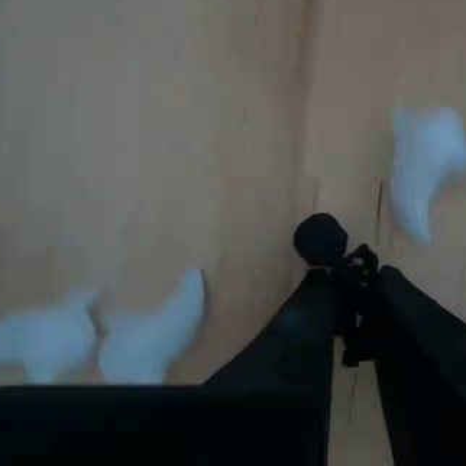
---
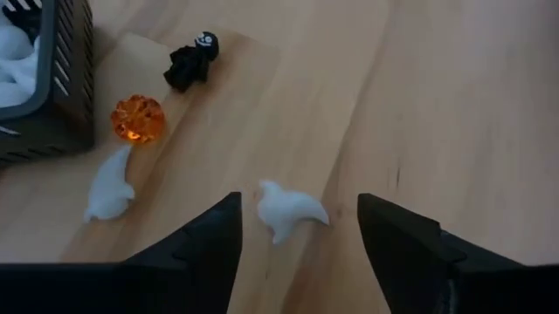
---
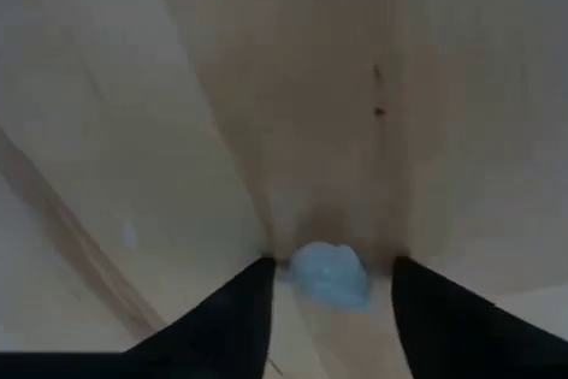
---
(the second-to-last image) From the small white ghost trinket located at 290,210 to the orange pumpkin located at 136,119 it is 3.3 inches.
